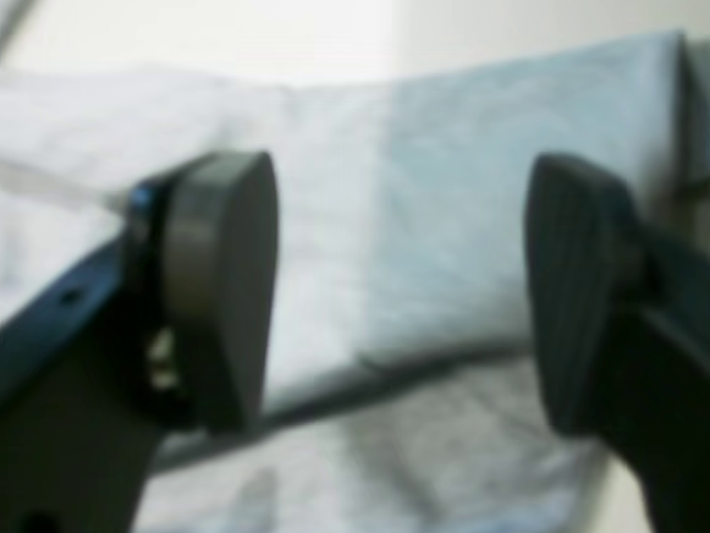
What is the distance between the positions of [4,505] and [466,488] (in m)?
0.189

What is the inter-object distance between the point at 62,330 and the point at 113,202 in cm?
22.8

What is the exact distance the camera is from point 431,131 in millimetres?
252

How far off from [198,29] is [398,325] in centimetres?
15.9

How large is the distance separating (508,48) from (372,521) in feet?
0.590

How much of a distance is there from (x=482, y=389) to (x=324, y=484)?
0.219 ft

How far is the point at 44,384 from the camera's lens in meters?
0.069

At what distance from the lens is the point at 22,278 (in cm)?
29.9

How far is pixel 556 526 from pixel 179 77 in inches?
9.05

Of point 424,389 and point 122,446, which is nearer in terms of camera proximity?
point 122,446

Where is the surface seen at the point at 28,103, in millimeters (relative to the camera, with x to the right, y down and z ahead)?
(-148, -75, 311)

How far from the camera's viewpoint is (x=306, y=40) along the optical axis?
27.5 centimetres

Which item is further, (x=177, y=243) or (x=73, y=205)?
(x=73, y=205)

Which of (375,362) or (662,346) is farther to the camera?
(375,362)

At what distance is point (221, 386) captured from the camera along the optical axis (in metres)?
0.092

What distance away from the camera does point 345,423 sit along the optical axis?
0.810 ft

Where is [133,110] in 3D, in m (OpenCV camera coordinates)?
(-0.095, -0.068, 0.294)

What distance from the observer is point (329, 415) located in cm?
24.9

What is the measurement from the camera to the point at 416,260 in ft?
0.803

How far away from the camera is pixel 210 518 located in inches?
10.05

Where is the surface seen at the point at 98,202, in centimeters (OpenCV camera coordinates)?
(-10.9, -2.8, 29.3)
